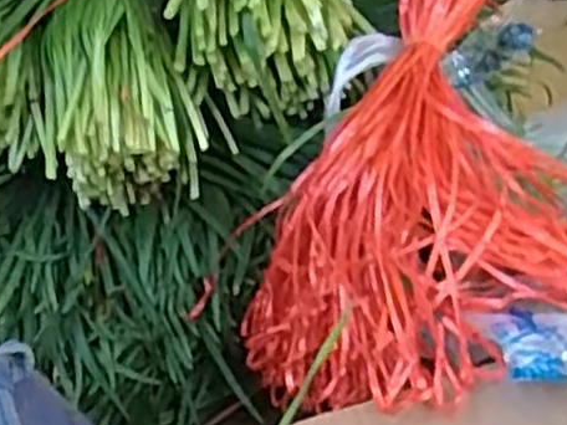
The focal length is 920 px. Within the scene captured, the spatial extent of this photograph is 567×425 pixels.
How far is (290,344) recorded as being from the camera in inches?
24.16

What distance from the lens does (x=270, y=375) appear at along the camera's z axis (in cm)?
63.5

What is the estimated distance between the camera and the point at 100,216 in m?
0.693

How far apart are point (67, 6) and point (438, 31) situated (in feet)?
0.855

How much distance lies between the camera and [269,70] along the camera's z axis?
2.067 ft

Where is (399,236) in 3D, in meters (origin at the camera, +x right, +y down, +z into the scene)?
(0.070, 0.014, 0.580)

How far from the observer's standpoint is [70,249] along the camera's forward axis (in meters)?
0.714

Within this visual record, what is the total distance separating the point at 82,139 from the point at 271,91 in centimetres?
14.0

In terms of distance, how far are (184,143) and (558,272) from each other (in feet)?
0.832

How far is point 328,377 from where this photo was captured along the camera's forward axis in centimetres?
57.5

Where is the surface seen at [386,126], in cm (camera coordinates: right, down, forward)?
(6.5, -5.6, 59.5)

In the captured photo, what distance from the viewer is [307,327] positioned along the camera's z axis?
606 mm

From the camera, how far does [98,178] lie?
0.625 m

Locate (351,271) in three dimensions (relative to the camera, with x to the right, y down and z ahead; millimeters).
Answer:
(40, 35, 575)

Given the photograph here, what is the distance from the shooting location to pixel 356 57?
0.616 meters
